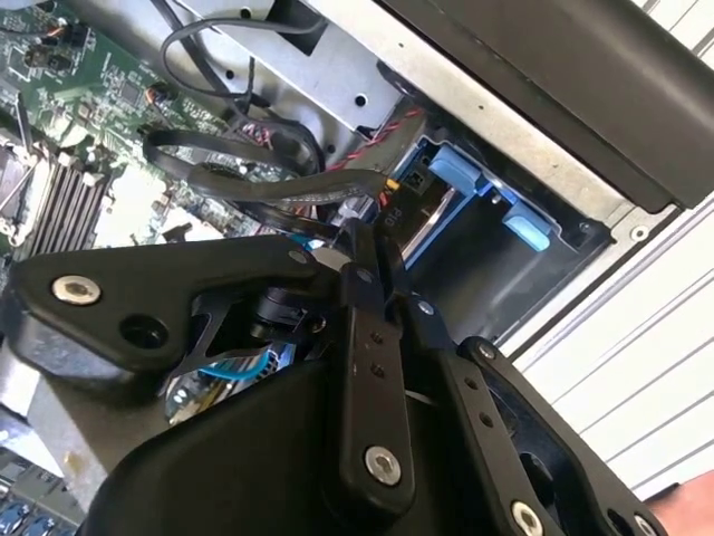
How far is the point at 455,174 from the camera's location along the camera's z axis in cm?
14.2

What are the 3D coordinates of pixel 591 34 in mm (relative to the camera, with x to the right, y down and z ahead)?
(62, -61, 114)

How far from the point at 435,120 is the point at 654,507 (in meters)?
0.621

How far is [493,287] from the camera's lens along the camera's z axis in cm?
20.1

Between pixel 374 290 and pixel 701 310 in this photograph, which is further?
pixel 701 310

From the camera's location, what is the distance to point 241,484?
6.1cm

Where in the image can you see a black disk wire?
[262,184]

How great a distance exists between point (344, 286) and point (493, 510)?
0.061 metres

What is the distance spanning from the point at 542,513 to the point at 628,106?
10.5cm

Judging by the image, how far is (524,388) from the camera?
0.353 feet

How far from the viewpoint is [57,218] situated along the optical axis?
346 millimetres

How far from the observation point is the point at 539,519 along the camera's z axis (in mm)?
67

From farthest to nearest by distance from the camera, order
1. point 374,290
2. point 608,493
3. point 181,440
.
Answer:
1. point 374,290
2. point 608,493
3. point 181,440

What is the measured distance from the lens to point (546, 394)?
0.353m

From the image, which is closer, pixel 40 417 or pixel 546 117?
pixel 40 417

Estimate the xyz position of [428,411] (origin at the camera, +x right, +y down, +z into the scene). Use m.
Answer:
(0.015, 0.030, 0.090)

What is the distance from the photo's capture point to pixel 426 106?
149 mm
